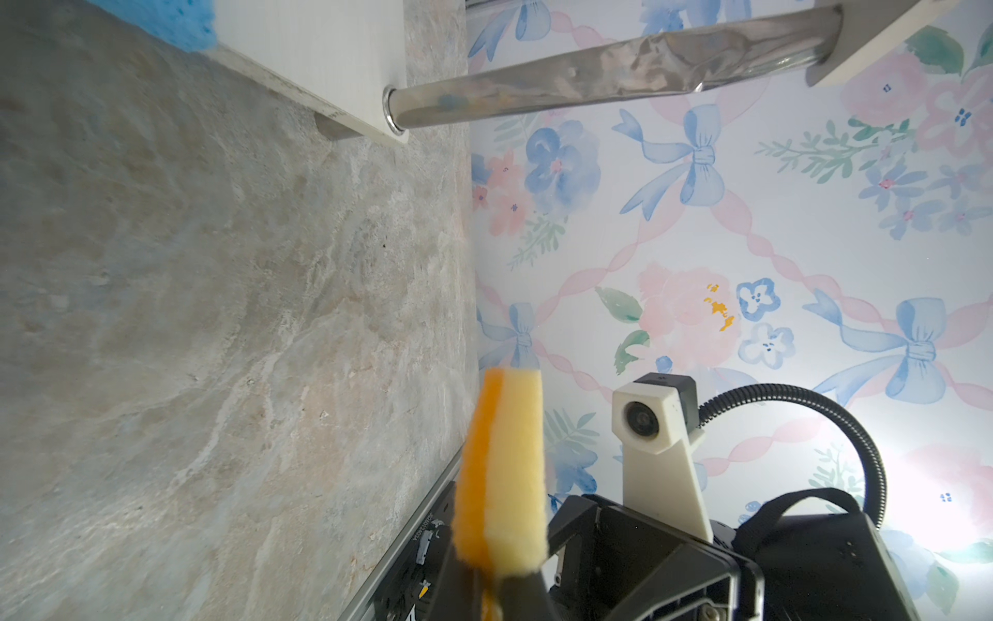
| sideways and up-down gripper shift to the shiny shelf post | 2.7 in to the right, 4.7 in up |
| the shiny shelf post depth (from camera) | 8.7 in |
